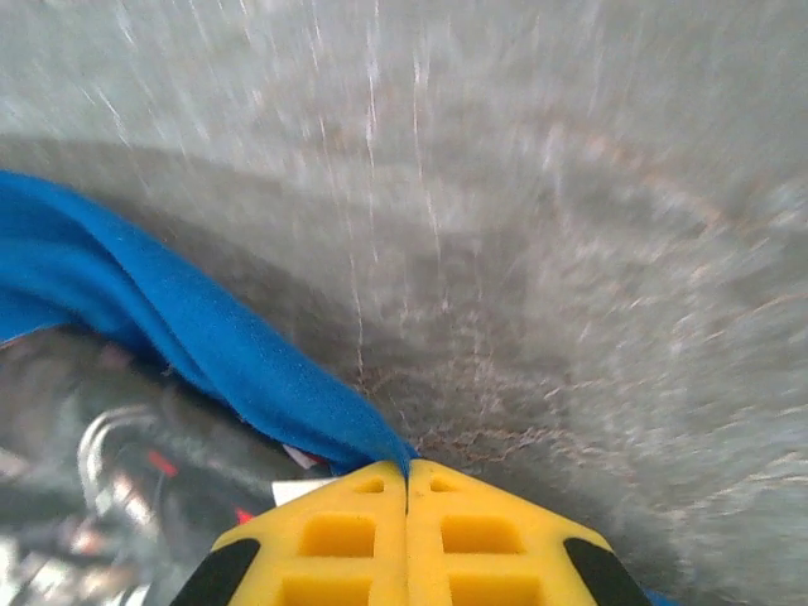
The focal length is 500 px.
Homework: in the wrist camera image, how far above or below the gripper axis is the blue cloth located at [77, 265], in centimetres? -> 2.7 cm up
how far till the fingertips are even with the blue cloth located at [77, 265]
(Unit: centimetres) -> 4.3 cm
For alignment with the blue cloth located at [77, 265], would you move the gripper left or right? -> Left
